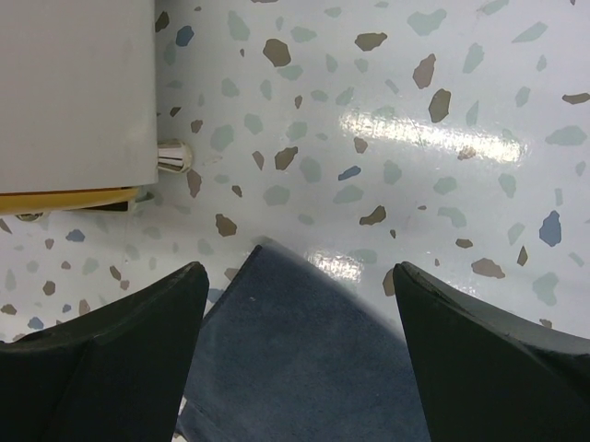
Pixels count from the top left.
(1) Which lies at the greater depth: the brass knob at (173, 157) or the cabinet wall at (74, 92)? Format: JSON
Solution: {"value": "brass knob"}
(2) From the cabinet wall at (74, 92), how far is point (559, 391), in inches? Format: JSON
Solution: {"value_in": 6.5}
(3) Please tell me the depth of the dark blue cloth at (304, 359) as seen from the camera. Use inches. Format: JSON
Solution: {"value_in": 10.4}
